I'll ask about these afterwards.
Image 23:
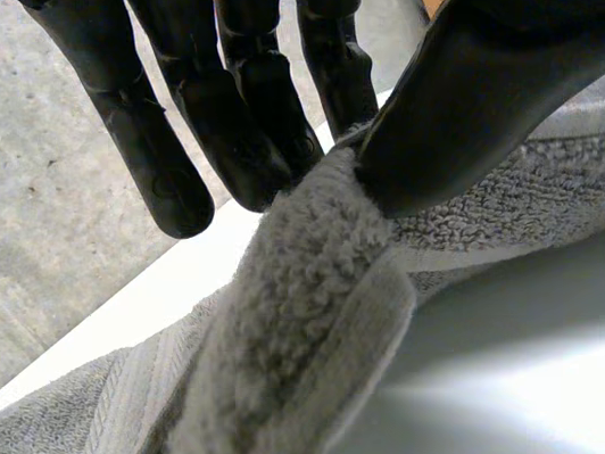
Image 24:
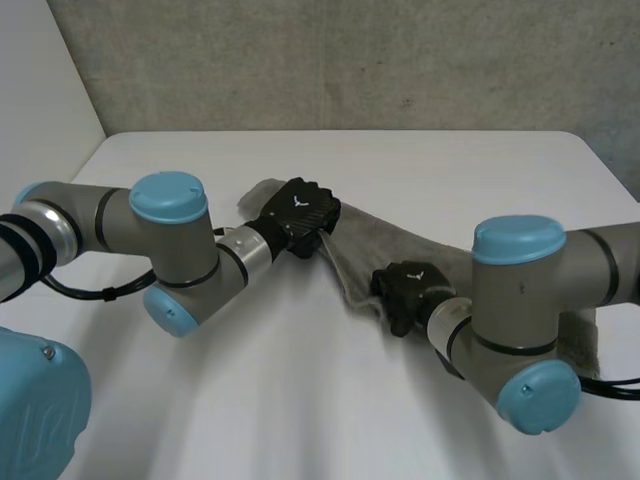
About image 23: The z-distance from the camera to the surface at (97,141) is 560 millimeters.
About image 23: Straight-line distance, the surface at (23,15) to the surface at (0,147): 165 millimeters.
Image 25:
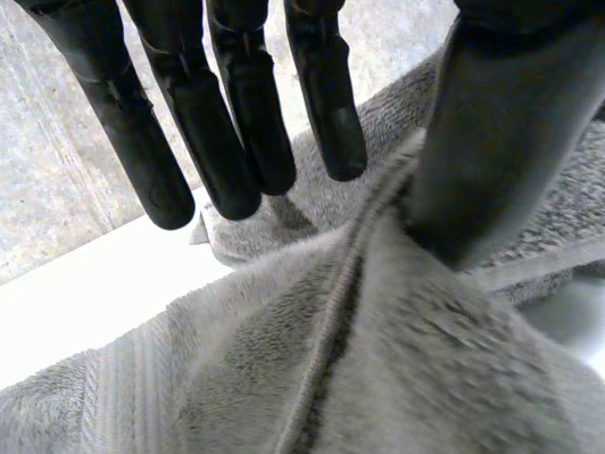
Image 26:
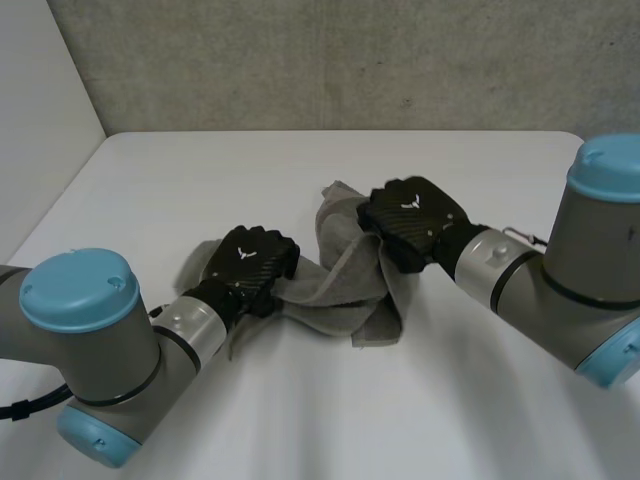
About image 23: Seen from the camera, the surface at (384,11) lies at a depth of 1008 millimeters.
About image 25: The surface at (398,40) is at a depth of 972 millimeters.
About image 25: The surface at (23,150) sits 578 millimeters from the camera.
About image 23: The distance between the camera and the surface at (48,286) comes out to 498 millimeters.
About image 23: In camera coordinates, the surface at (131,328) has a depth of 430 millimeters.
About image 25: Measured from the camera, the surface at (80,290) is 467 millimeters away.
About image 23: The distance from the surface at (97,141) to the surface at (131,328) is 259 millimeters.
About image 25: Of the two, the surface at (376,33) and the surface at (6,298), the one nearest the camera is the surface at (6,298).
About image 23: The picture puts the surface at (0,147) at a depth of 486 millimeters.
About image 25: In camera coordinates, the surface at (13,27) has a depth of 560 millimeters.
